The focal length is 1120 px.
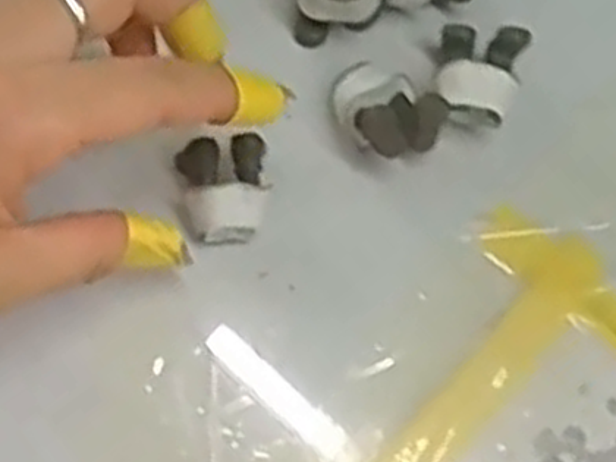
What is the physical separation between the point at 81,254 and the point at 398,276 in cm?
9.4

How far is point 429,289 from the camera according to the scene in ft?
1.04

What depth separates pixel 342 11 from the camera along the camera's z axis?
316 mm

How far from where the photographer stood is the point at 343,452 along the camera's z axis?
30.1 cm

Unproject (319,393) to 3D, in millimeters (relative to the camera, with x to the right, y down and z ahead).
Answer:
(3, 44, 306)

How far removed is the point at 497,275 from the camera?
0.32 meters

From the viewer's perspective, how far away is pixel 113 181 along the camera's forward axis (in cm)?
30.5

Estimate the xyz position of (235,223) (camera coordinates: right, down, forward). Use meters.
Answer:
(-0.020, -0.002, 0.301)

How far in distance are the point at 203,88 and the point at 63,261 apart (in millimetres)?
54

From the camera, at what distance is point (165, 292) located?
305 millimetres

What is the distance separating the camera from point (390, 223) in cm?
32.1

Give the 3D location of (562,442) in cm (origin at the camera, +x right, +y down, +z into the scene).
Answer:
(6.6, 5.5, 30.2)

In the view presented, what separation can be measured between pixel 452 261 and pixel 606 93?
2.73 inches

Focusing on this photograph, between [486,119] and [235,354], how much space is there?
3.74 inches

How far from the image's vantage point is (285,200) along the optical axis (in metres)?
0.32

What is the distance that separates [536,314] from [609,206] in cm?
4.0

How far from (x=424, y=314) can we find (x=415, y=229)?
25 millimetres

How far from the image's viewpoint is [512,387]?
11.98 inches
